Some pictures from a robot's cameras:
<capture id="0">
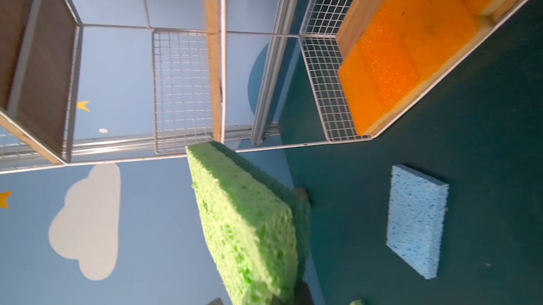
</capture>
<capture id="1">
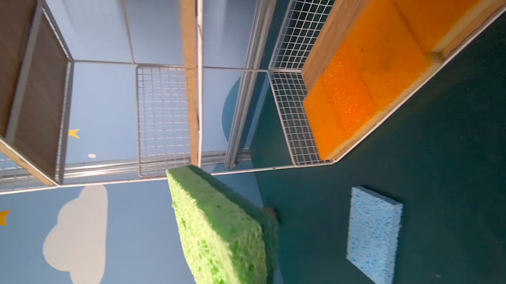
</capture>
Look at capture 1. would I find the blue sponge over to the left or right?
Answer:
right
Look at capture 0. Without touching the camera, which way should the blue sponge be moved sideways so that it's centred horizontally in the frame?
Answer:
left
